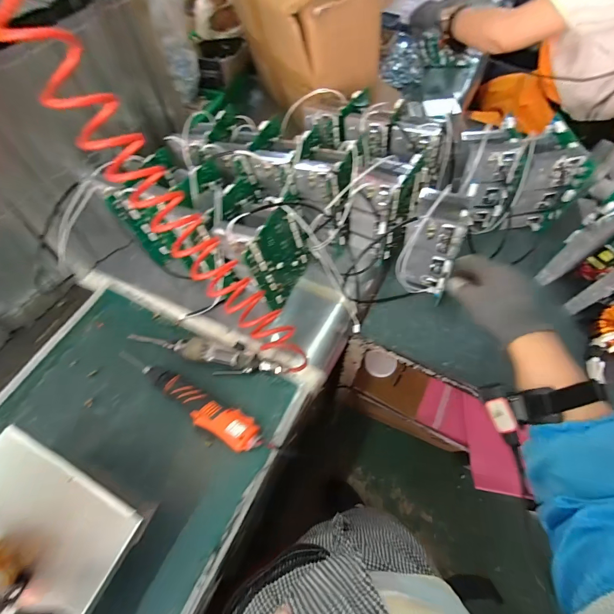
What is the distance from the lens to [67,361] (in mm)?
613

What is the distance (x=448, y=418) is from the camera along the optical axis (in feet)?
3.00

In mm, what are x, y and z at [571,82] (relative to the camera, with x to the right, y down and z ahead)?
(751, -638, 911)

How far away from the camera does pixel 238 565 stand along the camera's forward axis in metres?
0.51

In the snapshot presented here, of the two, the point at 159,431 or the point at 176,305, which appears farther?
the point at 176,305

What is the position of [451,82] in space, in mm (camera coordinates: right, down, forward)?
(451, -702, 1002)

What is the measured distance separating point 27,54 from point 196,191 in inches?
10.99

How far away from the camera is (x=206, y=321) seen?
0.65 meters

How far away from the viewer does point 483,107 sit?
1274mm

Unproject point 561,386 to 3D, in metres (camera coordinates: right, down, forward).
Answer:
(0.265, 0.082, 0.333)

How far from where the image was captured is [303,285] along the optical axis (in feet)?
2.20

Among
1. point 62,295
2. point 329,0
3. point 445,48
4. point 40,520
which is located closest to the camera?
point 40,520

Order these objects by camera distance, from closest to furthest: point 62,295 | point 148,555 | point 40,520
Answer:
point 40,520 → point 148,555 → point 62,295

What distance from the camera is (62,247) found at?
63.5cm

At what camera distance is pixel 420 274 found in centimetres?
64.3

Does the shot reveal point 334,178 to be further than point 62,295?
No

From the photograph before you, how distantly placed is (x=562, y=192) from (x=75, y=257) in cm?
99.0

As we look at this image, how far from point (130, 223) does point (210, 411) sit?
38.0 cm

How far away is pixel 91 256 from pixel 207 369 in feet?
1.28

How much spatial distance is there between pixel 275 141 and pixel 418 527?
1.26 m

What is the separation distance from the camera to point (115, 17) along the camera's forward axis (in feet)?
1.75

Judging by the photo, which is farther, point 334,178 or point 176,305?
point 176,305

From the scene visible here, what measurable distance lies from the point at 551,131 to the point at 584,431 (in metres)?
0.61
